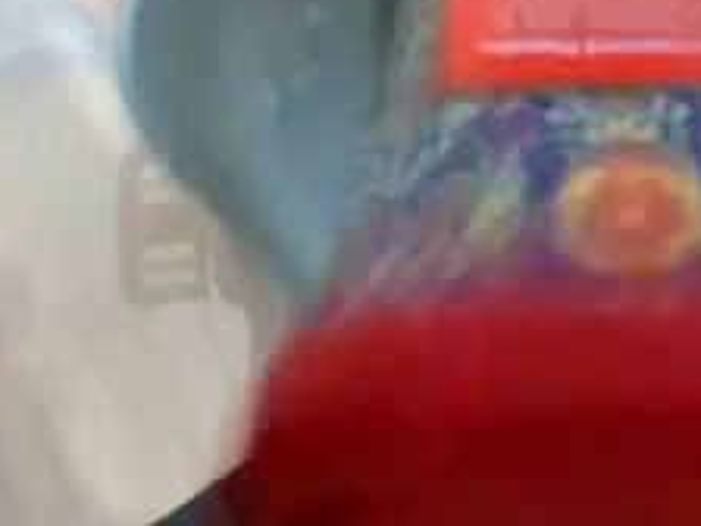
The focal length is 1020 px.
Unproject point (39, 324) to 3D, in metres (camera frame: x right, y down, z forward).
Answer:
(-0.058, 0.011, 0.205)

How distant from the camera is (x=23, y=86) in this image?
0.196 metres

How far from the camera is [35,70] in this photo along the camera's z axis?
19.6 cm

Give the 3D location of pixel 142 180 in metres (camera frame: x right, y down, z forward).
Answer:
(-0.038, -0.016, 0.199)

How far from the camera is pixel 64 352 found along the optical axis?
0.206 meters

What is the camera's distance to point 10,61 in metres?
0.196

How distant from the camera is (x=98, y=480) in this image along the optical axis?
0.690 feet

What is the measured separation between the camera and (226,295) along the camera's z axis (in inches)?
7.98

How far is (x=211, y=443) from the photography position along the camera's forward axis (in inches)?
8.21

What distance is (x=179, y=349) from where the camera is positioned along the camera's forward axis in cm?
20.5

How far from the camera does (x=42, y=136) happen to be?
0.650 feet

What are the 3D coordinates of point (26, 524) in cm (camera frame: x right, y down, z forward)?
(-6.2, 5.1, 21.2)
